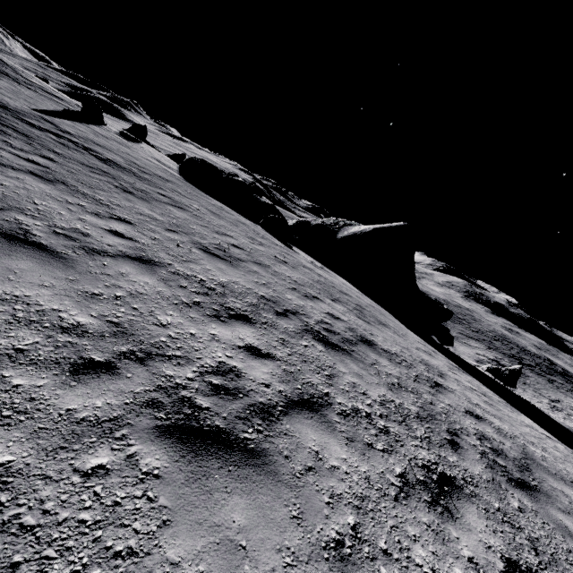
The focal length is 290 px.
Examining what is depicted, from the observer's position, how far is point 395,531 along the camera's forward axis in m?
2.96

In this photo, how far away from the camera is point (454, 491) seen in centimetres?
398

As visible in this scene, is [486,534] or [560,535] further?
[560,535]

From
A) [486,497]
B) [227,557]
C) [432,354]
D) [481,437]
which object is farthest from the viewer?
[432,354]

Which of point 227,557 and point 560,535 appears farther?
point 560,535

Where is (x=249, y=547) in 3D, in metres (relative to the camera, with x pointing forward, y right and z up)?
(2.22, -0.29, -2.02)

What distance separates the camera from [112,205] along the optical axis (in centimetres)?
766

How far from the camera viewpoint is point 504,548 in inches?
137

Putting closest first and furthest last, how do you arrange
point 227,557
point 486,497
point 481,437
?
1. point 227,557
2. point 486,497
3. point 481,437

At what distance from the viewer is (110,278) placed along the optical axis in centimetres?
457

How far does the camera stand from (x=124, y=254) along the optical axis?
552cm

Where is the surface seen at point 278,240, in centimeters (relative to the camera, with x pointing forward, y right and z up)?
(1702, -45, 274)

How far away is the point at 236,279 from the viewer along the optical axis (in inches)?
282

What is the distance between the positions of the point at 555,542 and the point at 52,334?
7148 mm

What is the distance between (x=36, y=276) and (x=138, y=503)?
329 centimetres

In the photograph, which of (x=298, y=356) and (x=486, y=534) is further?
(x=298, y=356)

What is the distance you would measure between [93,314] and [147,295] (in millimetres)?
1031

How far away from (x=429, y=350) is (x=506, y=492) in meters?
8.21

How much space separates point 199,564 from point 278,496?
0.89 metres

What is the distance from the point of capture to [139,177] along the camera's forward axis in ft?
39.5

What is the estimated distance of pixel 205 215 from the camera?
11.9 metres

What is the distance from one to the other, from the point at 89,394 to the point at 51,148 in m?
10.9

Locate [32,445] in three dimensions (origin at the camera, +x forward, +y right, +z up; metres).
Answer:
(2.15, -1.90, -1.19)
